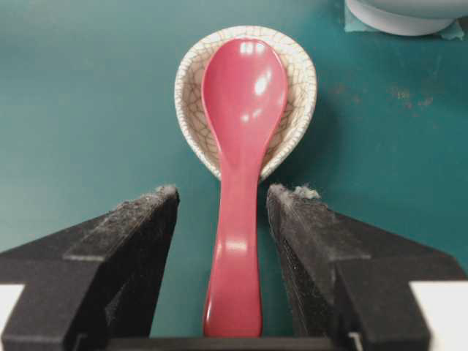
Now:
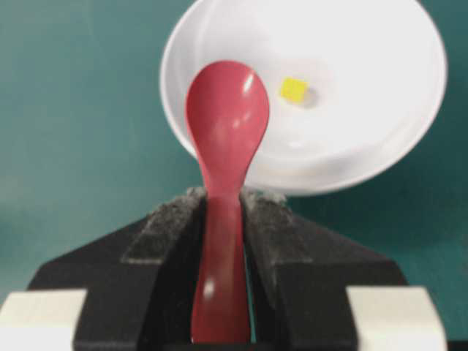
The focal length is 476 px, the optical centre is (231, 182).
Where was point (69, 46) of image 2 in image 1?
out of view
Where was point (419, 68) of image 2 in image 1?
out of view
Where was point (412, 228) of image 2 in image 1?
out of view
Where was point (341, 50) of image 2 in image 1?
out of view
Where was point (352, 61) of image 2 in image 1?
out of view
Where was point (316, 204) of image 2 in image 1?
[425, 68]
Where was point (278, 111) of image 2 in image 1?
out of view
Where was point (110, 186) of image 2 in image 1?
[186, 28]
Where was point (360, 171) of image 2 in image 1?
out of view
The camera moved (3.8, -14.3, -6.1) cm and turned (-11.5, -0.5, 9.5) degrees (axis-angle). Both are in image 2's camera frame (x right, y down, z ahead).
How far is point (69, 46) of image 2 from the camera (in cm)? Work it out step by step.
In image 1: out of view, so can't triangulate
Depth by eye ≈ 36.9 cm
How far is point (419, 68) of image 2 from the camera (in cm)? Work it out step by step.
In image 1: out of view, so can't triangulate
Depth by eye ≈ 26.3 cm
